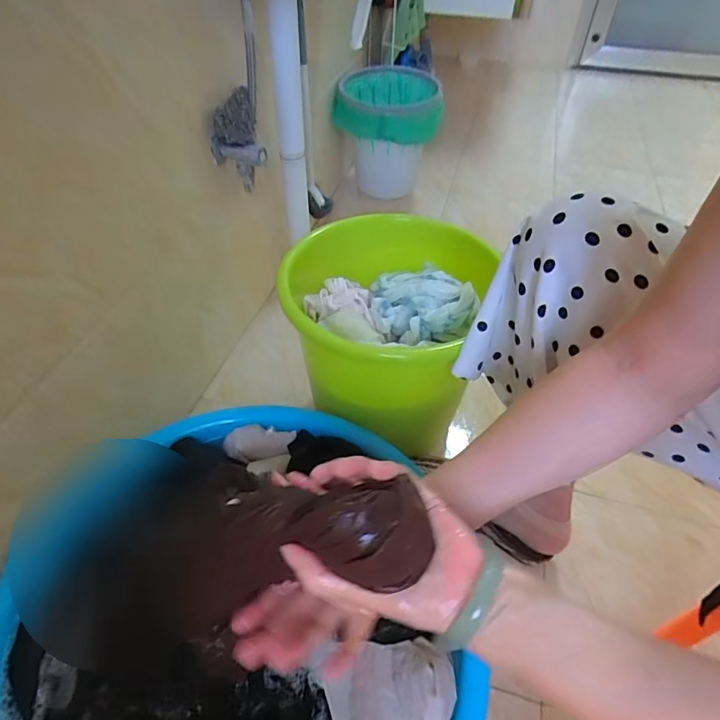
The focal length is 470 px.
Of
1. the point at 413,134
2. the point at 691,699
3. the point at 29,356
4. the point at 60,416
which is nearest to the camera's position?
the point at 691,699

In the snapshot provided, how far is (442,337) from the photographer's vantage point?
67.0 cm

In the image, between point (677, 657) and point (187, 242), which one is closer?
point (677, 657)

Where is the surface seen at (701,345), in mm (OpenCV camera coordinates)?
(212, -9, 293)

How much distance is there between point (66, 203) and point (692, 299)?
1.859 feet

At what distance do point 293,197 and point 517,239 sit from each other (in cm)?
70.2

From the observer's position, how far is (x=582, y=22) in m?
2.014

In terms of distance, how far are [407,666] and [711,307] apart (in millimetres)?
365

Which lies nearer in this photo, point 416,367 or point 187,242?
point 416,367

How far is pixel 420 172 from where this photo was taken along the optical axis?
137.3 centimetres

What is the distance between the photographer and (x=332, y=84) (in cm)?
127.8

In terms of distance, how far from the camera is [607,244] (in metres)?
0.405

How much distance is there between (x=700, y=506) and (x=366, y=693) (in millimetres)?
618

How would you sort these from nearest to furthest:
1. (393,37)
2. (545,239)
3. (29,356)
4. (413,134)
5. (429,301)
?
(545,239) → (29,356) → (429,301) → (413,134) → (393,37)

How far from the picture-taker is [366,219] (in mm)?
740

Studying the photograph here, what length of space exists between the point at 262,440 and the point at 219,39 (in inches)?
24.08

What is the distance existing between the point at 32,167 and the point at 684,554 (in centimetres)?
95.5

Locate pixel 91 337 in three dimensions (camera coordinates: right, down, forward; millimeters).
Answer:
(-322, -27, 568)

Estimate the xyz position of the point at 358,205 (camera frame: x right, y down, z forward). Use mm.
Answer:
(-5, -456, 1400)

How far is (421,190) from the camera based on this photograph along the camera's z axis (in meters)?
1.448

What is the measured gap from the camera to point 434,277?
69.7cm

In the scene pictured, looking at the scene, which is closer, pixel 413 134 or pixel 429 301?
pixel 429 301

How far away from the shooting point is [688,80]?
201.6 centimetres
